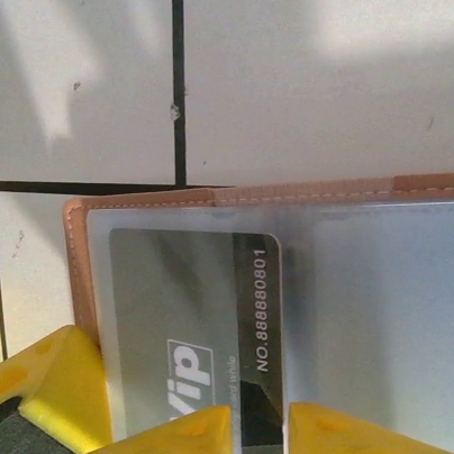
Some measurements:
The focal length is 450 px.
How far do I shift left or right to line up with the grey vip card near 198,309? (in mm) left 14 millimetres
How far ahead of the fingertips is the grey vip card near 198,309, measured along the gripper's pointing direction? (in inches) 0.9 inches
